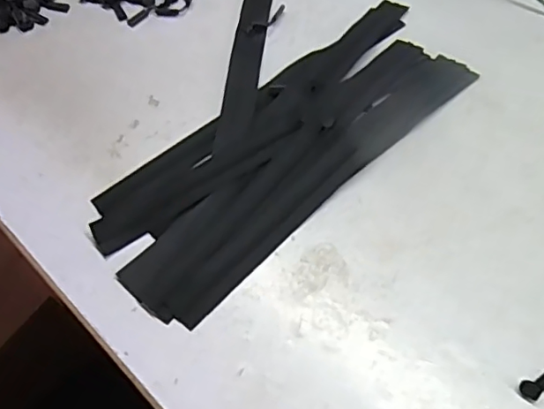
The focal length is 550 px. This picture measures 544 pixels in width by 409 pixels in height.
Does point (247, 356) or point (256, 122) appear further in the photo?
point (256, 122)

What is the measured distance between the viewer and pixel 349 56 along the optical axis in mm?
534

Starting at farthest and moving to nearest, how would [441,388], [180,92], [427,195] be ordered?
[180,92]
[427,195]
[441,388]

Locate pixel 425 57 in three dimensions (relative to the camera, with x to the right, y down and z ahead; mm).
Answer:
(150, -143, 536)

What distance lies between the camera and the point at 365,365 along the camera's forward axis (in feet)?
1.276

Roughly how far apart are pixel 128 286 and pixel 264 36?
11.26 inches

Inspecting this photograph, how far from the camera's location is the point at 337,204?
0.457m

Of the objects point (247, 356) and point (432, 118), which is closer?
point (247, 356)

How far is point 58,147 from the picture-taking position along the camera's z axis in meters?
0.495

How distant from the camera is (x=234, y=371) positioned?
15.41 inches

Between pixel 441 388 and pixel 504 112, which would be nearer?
pixel 441 388

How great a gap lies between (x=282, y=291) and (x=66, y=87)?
0.296 meters

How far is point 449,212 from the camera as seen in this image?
0.455 m

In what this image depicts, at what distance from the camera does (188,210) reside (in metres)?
0.456

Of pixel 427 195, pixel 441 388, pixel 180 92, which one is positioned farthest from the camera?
pixel 180 92

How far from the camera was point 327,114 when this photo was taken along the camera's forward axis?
488mm

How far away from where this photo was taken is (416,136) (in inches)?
19.27

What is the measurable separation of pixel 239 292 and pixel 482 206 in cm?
21.2

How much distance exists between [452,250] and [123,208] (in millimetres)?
270

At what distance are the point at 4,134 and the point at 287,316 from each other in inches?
12.02

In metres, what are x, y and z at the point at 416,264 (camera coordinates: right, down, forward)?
(0.112, 0.047, 0.430)

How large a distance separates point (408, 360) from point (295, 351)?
79 millimetres

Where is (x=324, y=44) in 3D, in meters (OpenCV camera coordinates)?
(0.053, -0.161, 0.556)
